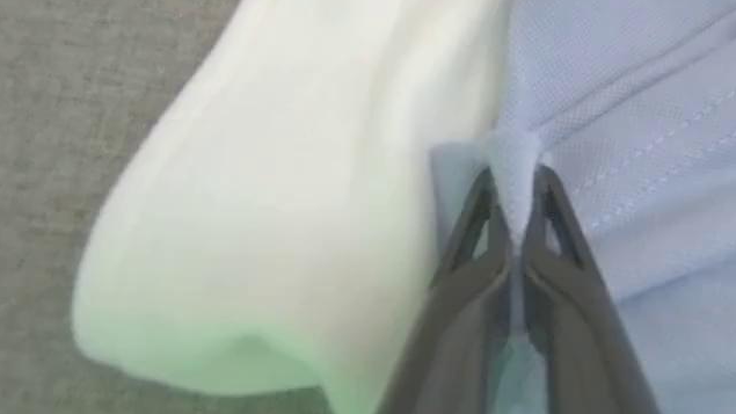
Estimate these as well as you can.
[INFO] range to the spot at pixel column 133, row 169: 119 millimeters
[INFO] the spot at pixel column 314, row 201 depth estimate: 117 millimeters
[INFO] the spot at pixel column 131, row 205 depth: 118 millimeters
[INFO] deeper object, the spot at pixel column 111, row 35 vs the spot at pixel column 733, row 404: The spot at pixel column 111, row 35
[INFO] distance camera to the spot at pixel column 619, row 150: 108 millimeters
